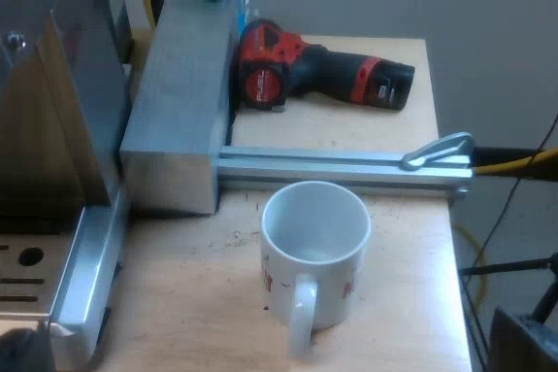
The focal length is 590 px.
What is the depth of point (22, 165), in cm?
47.7
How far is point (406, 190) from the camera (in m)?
0.581
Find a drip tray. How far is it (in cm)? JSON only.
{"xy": [7, 272], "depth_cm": 45.5}
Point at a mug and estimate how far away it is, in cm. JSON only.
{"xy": [315, 253], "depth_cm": 51.5}
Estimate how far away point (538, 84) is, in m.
1.167
